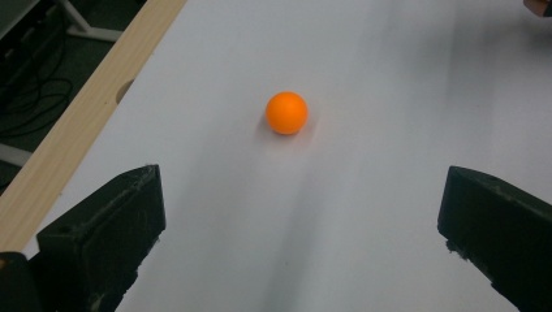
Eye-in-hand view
**I'd like the distance from the camera to the point at (1, 189). A rough figure will do.**
Approx. 114 cm

**I'd like the distance from the camera to the point at (349, 271). A rough figure will do.**
Approx. 22 cm

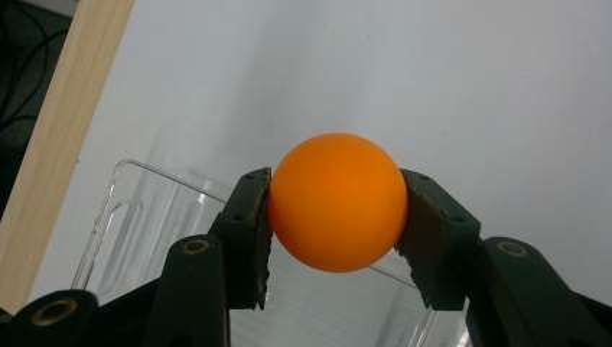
**I'd like the distance from the camera to the point at (485, 45). A rough figure will do.**
Approx. 25 cm

**I'd like the distance from the camera to the point at (388, 101). A rough figure will do.**
Approx. 27 cm

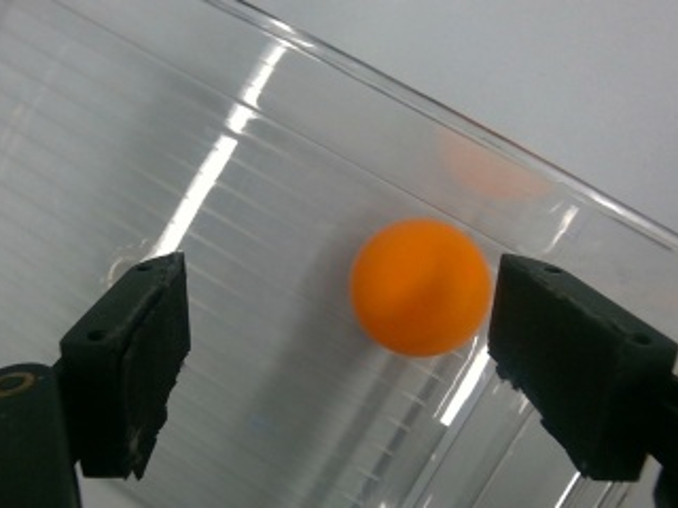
**I'd like the distance from the camera to the point at (162, 271). A rough figure will do.**
Approx. 9 cm

**I'd like the distance from the camera to the point at (274, 271). A rough figure will do.**
Approx. 17 cm

